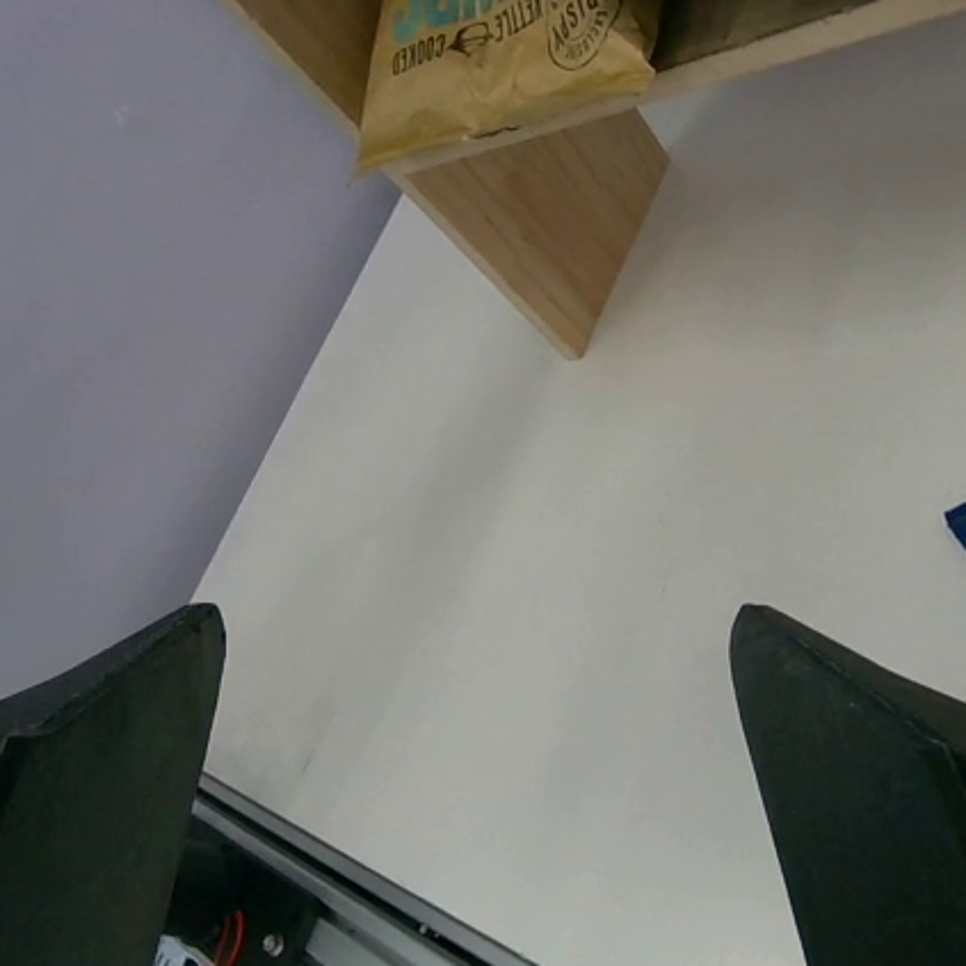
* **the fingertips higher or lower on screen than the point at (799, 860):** Higher.
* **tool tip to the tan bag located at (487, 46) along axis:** 15 inches.
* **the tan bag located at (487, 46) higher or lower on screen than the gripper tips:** Higher.
